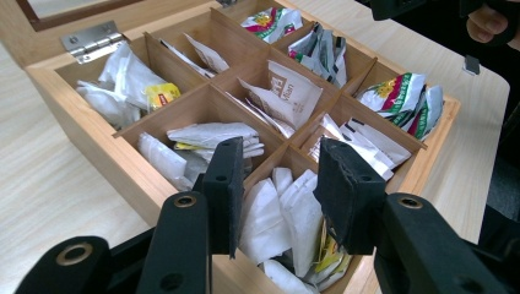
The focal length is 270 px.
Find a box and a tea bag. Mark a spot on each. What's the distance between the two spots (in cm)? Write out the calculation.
Box: pixel (210, 21), depth: about 24.3 cm
Tea bag: pixel (264, 235), depth: about 14.1 cm
Gap in the image plane: about 16.9 cm
Depth gap = 24.3 - 14.1 = 10.2 cm
Total distance = sqrt(gap in the image plane^2 + depth gap^2) = sqrt(16.9^2 + 10.2^2) = 19.7 cm
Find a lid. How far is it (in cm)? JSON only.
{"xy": [33, 44], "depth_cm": 16.4}
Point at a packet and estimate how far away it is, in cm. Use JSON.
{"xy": [275, 21], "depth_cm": 27.0}
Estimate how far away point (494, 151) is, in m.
0.309
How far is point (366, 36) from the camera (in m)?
0.411
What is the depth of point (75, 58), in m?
0.177
